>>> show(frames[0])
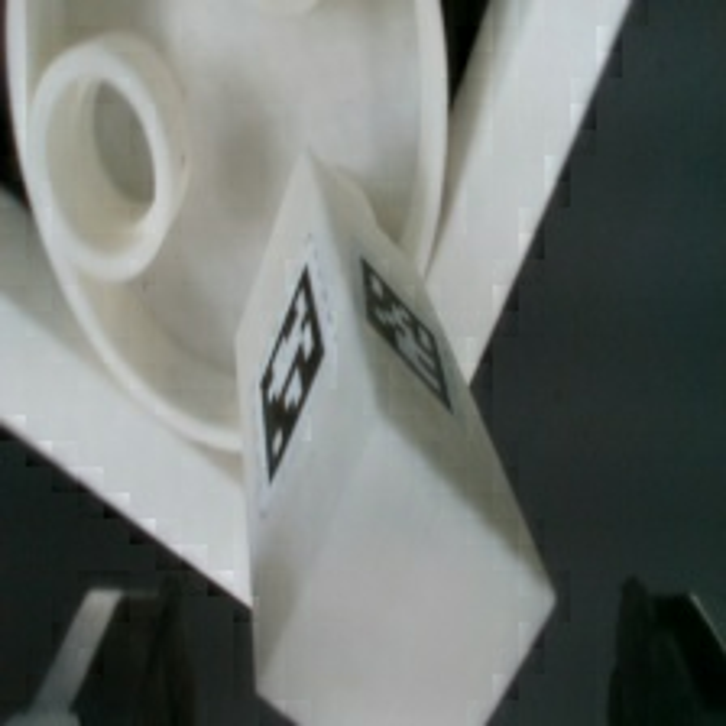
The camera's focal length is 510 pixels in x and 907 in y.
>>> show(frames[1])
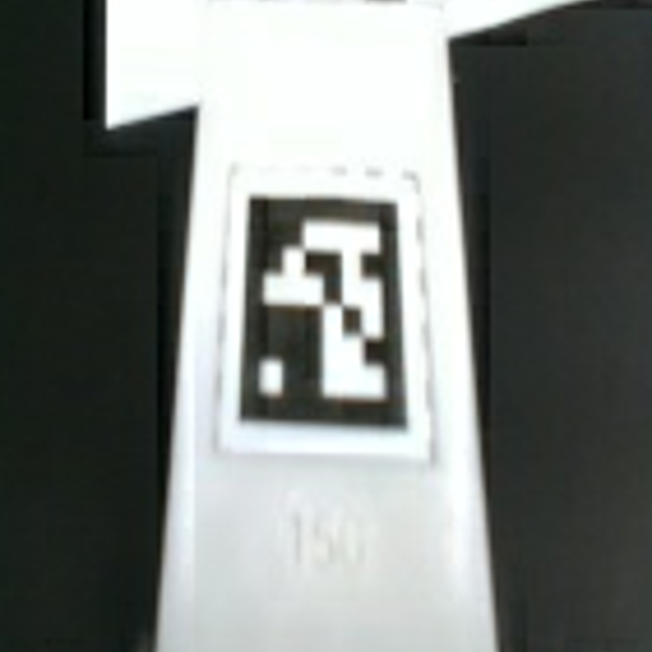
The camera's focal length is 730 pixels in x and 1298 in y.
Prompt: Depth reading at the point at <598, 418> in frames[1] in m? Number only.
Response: 0.188

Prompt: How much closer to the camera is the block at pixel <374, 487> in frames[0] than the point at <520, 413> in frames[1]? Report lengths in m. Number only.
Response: 0.113

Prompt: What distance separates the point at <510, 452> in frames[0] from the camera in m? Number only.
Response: 0.184

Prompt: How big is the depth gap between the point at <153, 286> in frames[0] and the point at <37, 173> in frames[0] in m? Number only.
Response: 0.028

